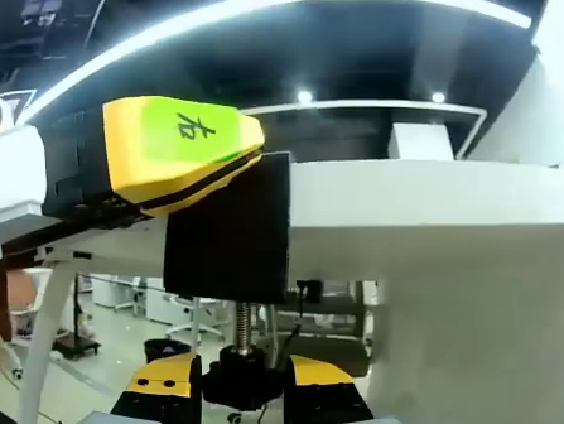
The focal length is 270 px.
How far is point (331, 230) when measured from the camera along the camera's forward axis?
3.64 inches

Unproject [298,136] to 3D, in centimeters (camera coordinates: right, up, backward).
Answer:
(27.1, 116.3, -403.7)

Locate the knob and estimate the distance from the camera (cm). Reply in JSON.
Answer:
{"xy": [242, 376], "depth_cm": 9.3}

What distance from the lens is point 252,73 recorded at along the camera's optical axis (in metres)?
2.899

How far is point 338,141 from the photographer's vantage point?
4.101 m

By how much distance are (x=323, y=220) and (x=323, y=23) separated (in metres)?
2.867

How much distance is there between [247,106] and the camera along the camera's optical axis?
11.261 ft

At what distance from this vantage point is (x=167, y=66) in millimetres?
2631

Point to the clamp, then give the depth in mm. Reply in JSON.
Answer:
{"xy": [226, 240], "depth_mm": 91}

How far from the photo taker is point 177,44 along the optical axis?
2352 millimetres

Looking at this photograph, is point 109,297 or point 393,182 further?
point 109,297

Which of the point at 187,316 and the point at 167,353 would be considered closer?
the point at 167,353

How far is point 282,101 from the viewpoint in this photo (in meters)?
3.356

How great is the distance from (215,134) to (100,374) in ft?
5.955

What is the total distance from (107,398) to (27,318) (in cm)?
66.7

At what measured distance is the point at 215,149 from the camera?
0.237ft

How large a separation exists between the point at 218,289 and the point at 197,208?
1.23 inches

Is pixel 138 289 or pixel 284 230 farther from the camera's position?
pixel 138 289

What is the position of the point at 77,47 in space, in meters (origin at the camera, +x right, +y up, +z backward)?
(-2.222, 1.967, -1.931)
